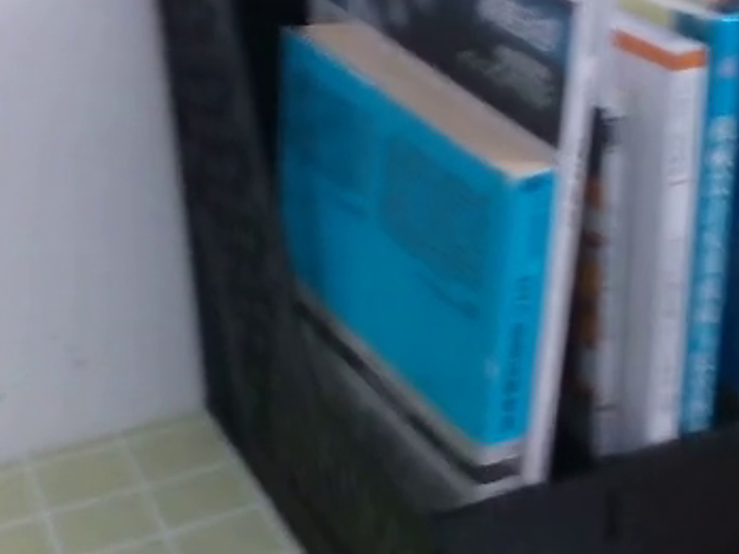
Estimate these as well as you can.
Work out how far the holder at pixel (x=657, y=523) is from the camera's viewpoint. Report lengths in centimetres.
about 52.8 cm
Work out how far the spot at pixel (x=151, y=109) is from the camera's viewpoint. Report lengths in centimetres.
about 65.0 cm
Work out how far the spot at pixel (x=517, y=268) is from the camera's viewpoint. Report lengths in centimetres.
about 43.5 cm
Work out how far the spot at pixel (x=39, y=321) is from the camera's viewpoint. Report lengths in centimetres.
about 67.4 cm
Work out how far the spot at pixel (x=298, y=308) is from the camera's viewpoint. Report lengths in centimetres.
about 56.6 cm
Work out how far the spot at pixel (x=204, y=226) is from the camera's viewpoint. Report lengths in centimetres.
about 64.7 cm
